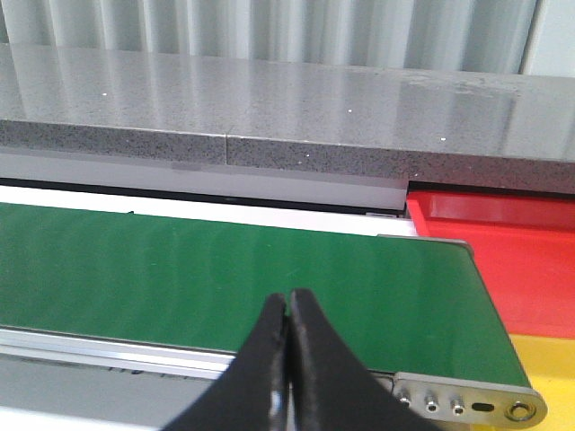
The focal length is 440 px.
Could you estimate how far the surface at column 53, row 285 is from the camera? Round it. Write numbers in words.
Thirty centimetres
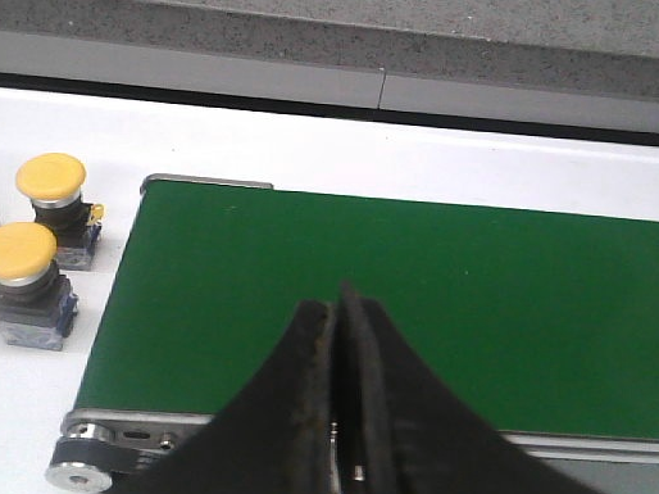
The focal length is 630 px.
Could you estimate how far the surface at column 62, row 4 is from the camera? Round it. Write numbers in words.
Forty-eight centimetres
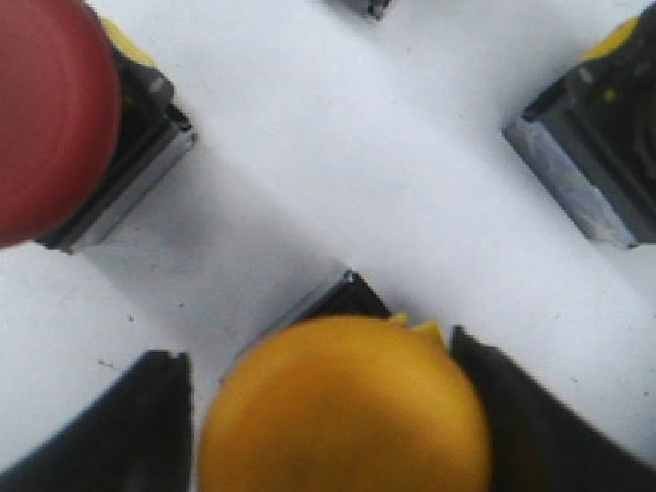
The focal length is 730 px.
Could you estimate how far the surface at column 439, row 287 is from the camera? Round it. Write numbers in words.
Seventeen centimetres
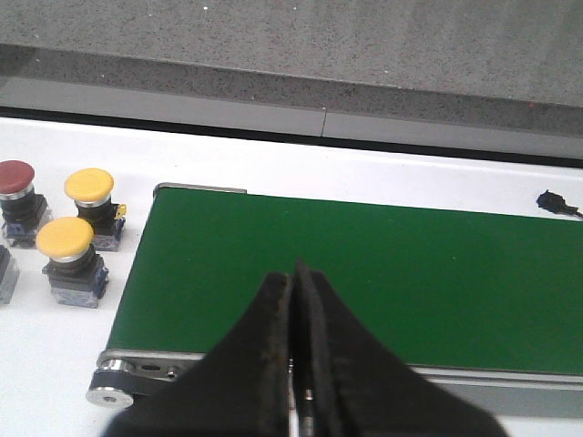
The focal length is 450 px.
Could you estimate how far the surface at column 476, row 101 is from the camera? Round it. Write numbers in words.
Fifty-two centimetres
